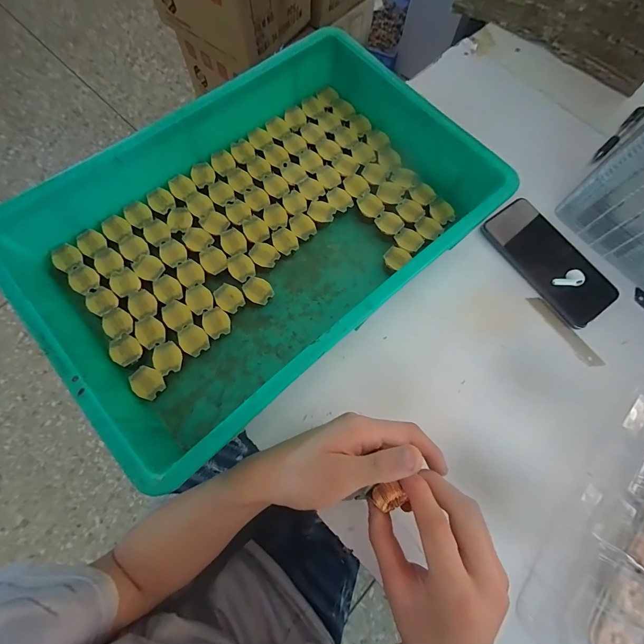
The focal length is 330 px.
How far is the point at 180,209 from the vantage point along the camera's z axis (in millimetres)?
357

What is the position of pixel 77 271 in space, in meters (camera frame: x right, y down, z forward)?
(-0.244, -0.050, 0.325)

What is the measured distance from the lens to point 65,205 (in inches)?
12.28

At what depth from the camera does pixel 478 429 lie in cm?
33.5

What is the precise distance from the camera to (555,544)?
0.975 ft

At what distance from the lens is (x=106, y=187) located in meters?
0.324

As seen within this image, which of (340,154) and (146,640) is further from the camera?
(340,154)

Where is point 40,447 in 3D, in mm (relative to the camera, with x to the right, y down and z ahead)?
(-859, 383, 986)

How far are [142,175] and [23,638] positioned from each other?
382 millimetres

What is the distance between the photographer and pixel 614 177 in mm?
349

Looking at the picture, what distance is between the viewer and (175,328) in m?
0.315

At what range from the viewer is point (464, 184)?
36.9 cm

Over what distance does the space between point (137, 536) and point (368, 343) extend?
0.298 m

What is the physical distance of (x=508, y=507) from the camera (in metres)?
0.311

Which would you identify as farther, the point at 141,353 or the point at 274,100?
the point at 274,100

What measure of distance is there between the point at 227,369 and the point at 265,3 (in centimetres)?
88.3

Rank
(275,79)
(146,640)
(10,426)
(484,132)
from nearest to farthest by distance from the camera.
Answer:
(146,640)
(275,79)
(484,132)
(10,426)

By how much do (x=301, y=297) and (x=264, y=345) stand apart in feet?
0.216

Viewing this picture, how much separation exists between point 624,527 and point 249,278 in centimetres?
41.6

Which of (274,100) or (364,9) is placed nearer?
(274,100)

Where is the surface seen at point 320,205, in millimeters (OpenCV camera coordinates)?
(-1, -131, 371)

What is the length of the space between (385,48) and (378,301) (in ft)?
5.686

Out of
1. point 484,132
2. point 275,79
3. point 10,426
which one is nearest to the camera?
point 275,79
